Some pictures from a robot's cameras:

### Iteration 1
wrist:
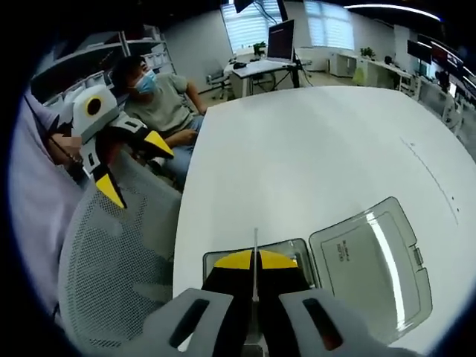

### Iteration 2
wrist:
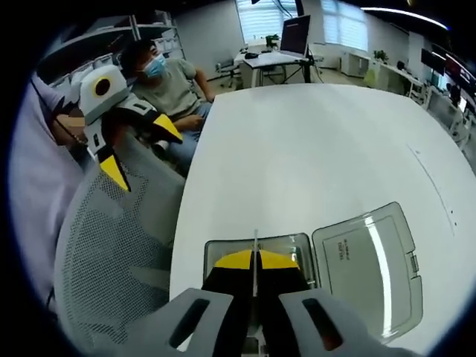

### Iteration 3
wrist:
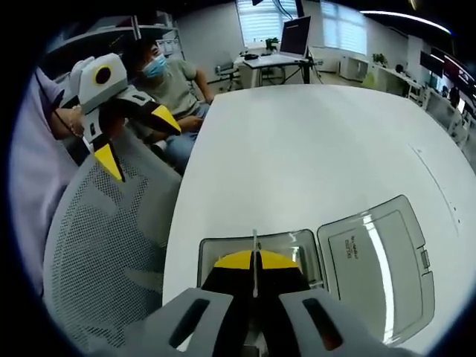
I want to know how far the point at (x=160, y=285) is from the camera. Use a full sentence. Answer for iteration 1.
The point at (x=160, y=285) sits 0.191 meters from the camera.
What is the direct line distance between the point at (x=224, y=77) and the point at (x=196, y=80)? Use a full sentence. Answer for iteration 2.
distance from the point at (x=224, y=77) to the point at (x=196, y=80) is roughly 3.570 meters
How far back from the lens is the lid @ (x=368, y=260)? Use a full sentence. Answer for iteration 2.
The lid @ (x=368, y=260) has a depth from the camera of 0.114 meters.
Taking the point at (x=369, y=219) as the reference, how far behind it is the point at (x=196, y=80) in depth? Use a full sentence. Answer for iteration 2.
Behind the point at (x=369, y=219), at a greater camera distance, sits the point at (x=196, y=80), by 0.822 meters.
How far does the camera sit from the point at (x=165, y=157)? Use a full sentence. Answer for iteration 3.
The point at (x=165, y=157) lies at roughly 0.812 meters from the camera.
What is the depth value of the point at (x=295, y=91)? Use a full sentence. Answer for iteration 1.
From the lens, the point at (x=295, y=91) is about 0.576 meters away.
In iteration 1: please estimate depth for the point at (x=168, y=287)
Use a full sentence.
Measured from the camera, the point at (x=168, y=287) is 0.201 meters away.
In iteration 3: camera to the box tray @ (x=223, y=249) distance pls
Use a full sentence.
The range from the camera to the box tray @ (x=223, y=249) is 0.150 meters.
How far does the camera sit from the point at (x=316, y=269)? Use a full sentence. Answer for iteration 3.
The photo places the point at (x=316, y=269) at a depth of 0.120 meters.
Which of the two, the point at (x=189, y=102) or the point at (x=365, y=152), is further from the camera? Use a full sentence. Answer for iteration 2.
Measured from the camera, the farther of the point at (x=189, y=102) and the point at (x=365, y=152) is the point at (x=189, y=102).
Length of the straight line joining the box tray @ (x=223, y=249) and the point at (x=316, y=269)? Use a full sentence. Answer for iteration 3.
The direct distance between the box tray @ (x=223, y=249) and the point at (x=316, y=269) works out to 0.095 meters.
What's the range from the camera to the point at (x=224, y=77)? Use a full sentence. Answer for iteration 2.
Seen from the camera, the point at (x=224, y=77) lies at a depth of 3.743 meters.
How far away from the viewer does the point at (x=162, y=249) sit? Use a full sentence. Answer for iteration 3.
The point at (x=162, y=249) has a depth from the camera of 0.216 meters.
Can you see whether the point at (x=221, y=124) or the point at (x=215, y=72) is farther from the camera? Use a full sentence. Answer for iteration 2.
Of the point at (x=221, y=124) and the point at (x=215, y=72), the more remote from the camera is the point at (x=215, y=72).
